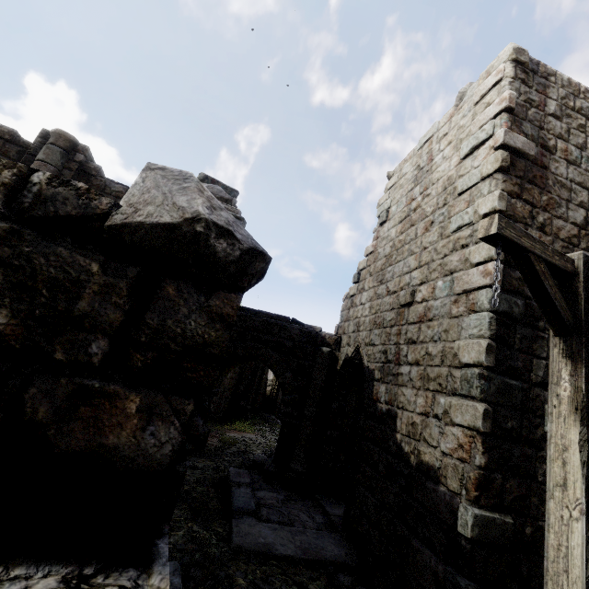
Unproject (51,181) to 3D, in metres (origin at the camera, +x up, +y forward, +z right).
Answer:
(0.44, 1.16, -0.95)

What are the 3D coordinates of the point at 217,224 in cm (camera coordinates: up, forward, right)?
(32, 133, -35)

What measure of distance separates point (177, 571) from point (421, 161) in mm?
8827

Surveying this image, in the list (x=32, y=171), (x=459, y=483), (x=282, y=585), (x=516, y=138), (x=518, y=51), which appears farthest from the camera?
(x=518, y=51)

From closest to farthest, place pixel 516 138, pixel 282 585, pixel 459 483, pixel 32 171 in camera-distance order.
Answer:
pixel 32 171, pixel 459 483, pixel 282 585, pixel 516 138

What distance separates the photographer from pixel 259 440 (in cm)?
1570

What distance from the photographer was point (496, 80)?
5.62m

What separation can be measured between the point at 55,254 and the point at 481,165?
631cm

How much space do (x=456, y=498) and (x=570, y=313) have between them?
270 centimetres

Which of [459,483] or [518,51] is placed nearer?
[459,483]

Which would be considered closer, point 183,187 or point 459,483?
point 183,187

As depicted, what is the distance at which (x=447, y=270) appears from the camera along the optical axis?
540 cm

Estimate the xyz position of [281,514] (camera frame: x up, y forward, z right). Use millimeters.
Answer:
(-4648, 6211, -281)

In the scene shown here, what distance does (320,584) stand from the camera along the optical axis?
176 inches

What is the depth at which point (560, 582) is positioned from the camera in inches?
97.5

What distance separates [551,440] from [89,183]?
12.5 meters

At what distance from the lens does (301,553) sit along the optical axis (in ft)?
16.3

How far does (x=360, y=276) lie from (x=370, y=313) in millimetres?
1837

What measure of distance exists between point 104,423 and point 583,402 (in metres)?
3.79

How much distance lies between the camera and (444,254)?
222 inches

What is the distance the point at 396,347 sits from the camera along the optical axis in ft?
20.5

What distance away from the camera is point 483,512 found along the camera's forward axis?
11.8 ft
